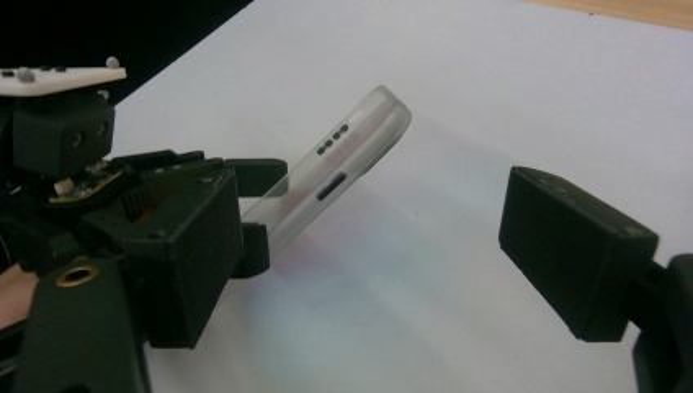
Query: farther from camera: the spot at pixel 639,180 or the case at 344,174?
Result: The spot at pixel 639,180
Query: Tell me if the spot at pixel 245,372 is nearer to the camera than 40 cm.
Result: Yes
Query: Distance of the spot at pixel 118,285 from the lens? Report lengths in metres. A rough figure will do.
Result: Approximately 0.06 m
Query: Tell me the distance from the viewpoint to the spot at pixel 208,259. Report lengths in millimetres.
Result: Approximately 81 mm
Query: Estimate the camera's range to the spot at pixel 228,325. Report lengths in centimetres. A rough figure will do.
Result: Approximately 25 cm
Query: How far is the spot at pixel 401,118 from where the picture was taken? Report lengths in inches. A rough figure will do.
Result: Approximately 6 in
